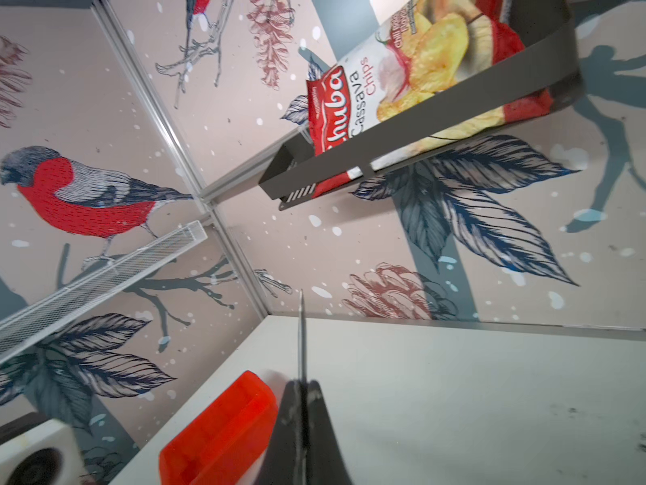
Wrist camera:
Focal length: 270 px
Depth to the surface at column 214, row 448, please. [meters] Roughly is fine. 0.50 m.
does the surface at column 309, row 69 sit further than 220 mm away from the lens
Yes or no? Yes.
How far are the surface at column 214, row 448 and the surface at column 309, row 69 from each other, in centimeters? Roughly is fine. 69 cm.
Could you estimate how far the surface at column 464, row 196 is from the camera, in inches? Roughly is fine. 18 in.
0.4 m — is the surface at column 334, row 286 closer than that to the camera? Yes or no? No.
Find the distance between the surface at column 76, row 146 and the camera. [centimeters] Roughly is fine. 61 cm.
